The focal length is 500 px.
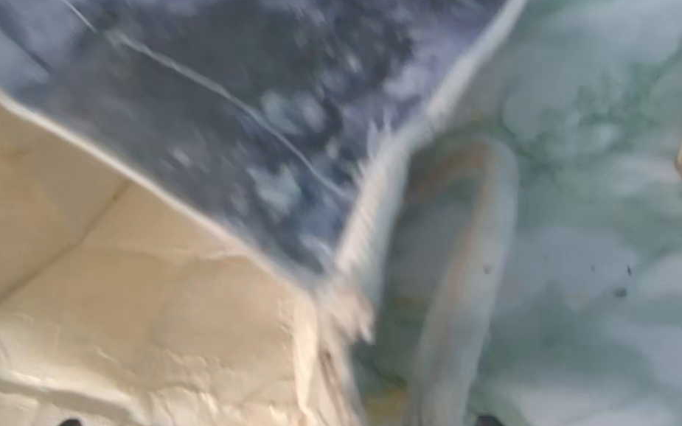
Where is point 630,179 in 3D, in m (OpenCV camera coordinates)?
(0.114, -0.014, 0.222)

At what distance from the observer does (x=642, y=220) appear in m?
0.214

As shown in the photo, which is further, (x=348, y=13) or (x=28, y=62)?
(x=348, y=13)

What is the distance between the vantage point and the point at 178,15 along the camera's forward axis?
125mm

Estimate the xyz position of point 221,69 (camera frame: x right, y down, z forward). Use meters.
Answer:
(-0.032, -0.036, 0.128)

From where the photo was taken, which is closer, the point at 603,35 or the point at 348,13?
the point at 348,13

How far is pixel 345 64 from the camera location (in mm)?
151

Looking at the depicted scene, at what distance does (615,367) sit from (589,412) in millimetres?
18

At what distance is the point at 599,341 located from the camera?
0.680 ft

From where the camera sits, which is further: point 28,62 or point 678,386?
point 678,386

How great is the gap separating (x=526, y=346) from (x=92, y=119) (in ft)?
0.610

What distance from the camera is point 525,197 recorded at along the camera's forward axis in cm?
24.3

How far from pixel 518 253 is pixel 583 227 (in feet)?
0.087

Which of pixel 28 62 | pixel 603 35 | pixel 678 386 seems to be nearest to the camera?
pixel 28 62

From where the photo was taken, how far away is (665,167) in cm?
21.8

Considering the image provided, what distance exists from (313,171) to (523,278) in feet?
0.438

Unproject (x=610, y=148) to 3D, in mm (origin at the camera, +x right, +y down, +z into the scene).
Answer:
(111, -27, 231)

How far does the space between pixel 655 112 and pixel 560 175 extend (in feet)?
0.137

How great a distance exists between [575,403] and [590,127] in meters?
0.109

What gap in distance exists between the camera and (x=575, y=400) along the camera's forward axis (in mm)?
204

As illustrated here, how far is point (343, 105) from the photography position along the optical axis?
145mm

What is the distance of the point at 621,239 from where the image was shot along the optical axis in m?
0.217

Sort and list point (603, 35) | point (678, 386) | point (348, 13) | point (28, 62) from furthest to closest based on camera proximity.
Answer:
1. point (603, 35)
2. point (678, 386)
3. point (348, 13)
4. point (28, 62)
